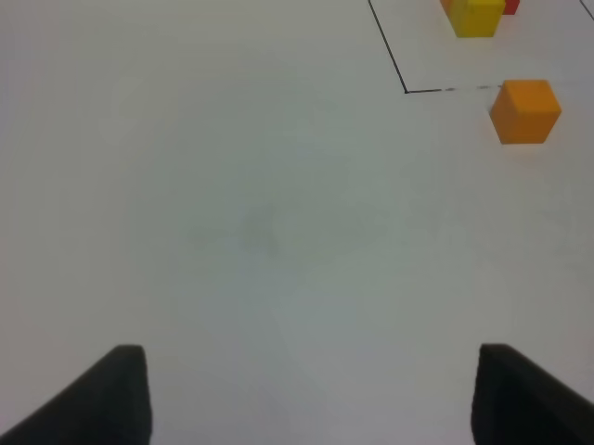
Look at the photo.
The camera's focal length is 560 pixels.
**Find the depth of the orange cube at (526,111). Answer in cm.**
~47.7 cm

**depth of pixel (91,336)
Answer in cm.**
~38.0 cm

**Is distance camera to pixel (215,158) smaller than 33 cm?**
no

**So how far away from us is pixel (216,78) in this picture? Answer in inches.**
~21.4 in

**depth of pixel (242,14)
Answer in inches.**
~23.9 in

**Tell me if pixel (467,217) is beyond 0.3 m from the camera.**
yes

